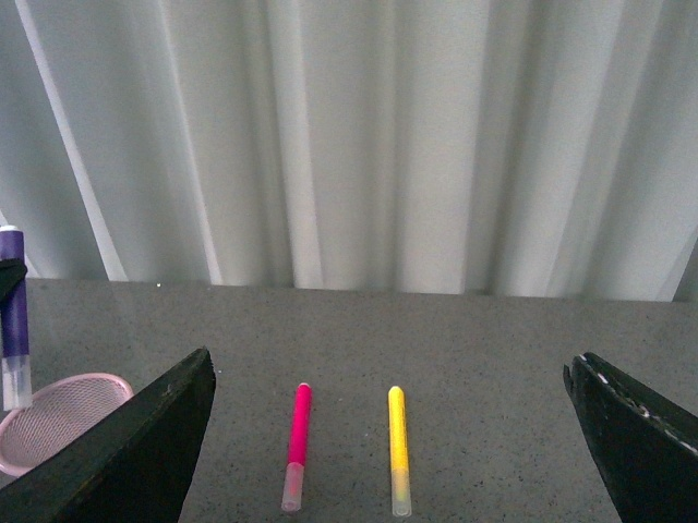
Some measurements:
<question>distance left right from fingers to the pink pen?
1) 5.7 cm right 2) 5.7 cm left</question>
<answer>2)</answer>
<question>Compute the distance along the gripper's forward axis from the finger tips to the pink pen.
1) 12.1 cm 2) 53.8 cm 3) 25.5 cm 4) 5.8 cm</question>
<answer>3)</answer>
